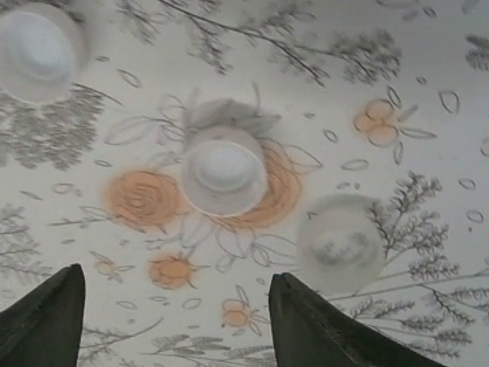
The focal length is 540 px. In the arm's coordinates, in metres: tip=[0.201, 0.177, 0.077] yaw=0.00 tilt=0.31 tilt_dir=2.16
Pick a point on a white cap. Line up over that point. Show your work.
White cap: pixel (34, 47)
Going straight down, the gripper lands at: (205, 176)
Error right in the image ≈ -0.058 m
Error up in the image ≈ 0.044 m
Image right, in the arm's axes = (cos(yaw), sin(yaw)) = (cos(0.00), sin(0.00)) = (1.000, 0.000)
Image up, in the arm's axes = (-sin(yaw), cos(yaw)) = (0.000, 1.000)
Move = error right × image right + error up × image up = -0.058 × (1.000, 0.000) + 0.044 × (0.000, 1.000) = (-0.058, 0.044) m
Goal = tip + move = (0.201, 0.177) + (-0.058, 0.044) = (0.143, 0.221) m
Length of the move = √((-0.058)² + 0.044²) = 0.073 m
Lined up already (within 0.02 m)? 0.073 ≥ 0.02, so no
